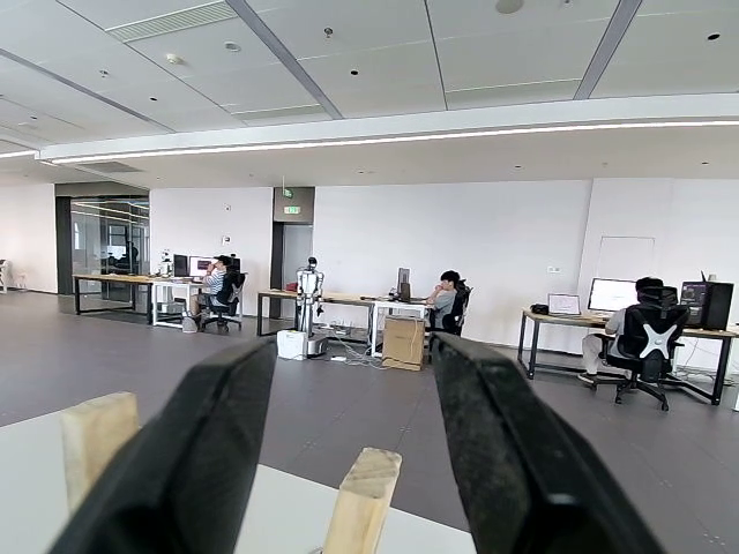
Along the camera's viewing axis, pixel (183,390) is 6.7 centimetres out.
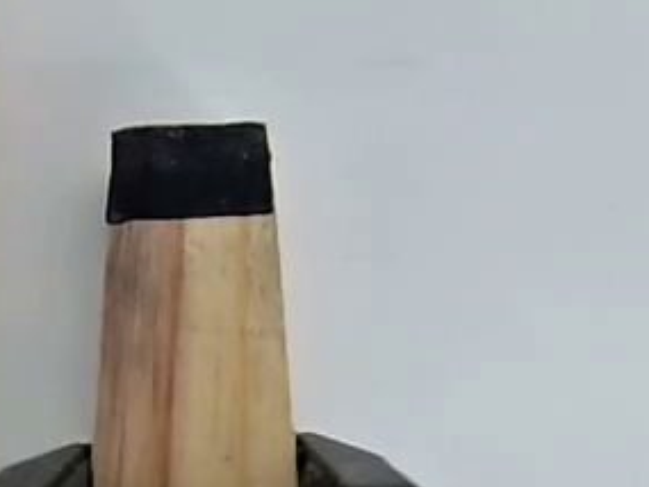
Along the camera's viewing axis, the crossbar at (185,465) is 8.5 centimetres out.
